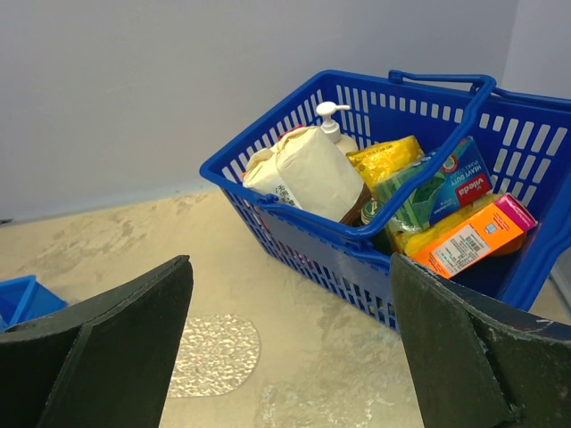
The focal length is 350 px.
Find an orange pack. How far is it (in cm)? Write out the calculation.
Pixel: (504, 220)
Opposite edges: (462, 222), (484, 256)
Span in pixels = √((484 − 462)² + (256 − 222)²) = 40 px
Real span ≈ 4.1 cm
Distance = focal length × real span ÷ span in pixels = 350 × 4.1 ÷ 40 = 35.9 cm
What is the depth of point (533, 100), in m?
0.39
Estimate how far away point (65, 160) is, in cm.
74.9
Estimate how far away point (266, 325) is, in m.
0.51
